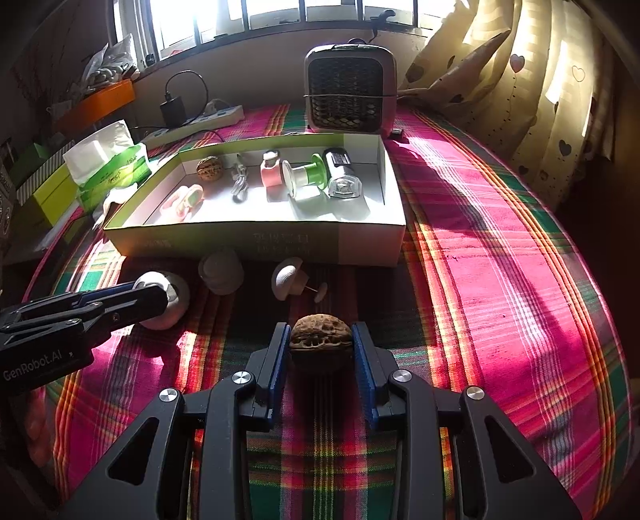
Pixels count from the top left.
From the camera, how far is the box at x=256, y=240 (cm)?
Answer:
15 centimeters
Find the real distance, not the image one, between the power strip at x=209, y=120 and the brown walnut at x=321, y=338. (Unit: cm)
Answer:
48 centimeters
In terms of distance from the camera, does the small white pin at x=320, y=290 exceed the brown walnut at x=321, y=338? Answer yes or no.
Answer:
Yes
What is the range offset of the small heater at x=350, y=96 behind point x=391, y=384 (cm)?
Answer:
16 centimeters
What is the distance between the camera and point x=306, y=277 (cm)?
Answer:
13 centimeters
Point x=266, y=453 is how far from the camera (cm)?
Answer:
9 centimeters
